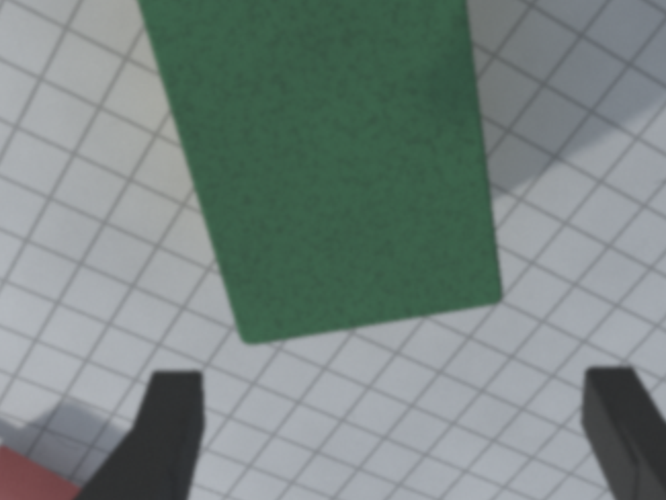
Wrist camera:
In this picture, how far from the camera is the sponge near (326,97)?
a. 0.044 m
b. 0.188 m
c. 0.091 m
b. 0.188 m
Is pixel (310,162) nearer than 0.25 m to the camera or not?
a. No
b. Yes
b. Yes
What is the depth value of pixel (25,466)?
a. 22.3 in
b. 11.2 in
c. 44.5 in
b. 11.2 in
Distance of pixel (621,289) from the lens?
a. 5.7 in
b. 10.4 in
b. 10.4 in
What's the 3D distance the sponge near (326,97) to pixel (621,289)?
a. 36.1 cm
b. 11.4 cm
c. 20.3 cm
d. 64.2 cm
b. 11.4 cm
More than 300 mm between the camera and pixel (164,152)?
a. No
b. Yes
a. No
